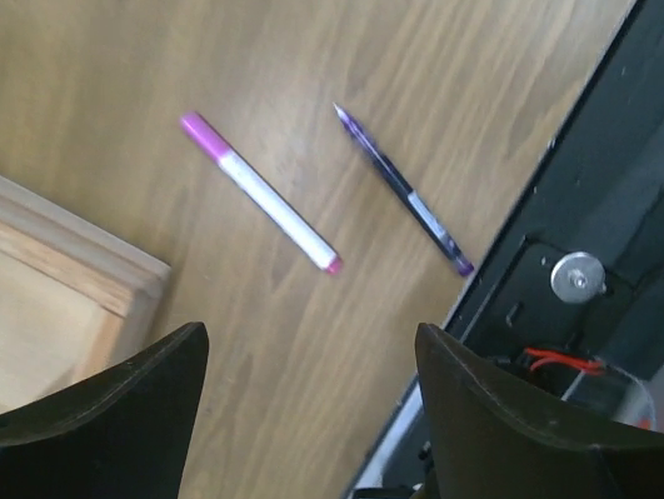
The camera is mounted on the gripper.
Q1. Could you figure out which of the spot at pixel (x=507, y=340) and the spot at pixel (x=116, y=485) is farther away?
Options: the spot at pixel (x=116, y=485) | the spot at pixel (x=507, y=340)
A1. the spot at pixel (x=507, y=340)

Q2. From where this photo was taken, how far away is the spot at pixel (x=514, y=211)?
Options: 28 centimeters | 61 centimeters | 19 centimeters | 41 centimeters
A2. 28 centimeters

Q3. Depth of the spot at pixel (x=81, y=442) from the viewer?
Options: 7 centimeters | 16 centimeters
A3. 7 centimeters

